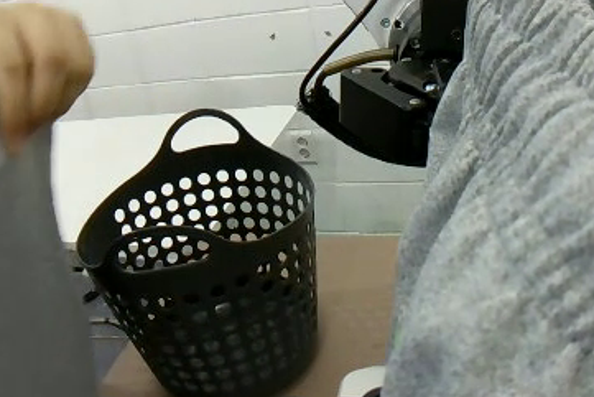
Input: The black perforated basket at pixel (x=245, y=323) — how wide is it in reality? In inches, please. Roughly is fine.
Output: 11
